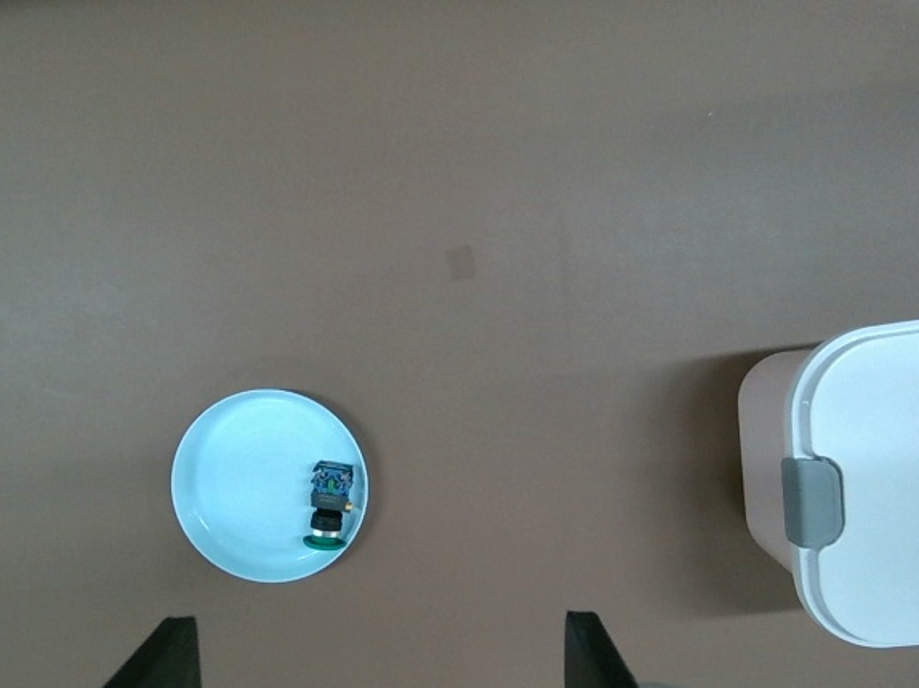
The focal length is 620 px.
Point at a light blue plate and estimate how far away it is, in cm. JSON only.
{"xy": [247, 456], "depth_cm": 59.1}
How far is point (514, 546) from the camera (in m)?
0.598
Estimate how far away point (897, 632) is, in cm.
44.0
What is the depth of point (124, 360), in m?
0.586
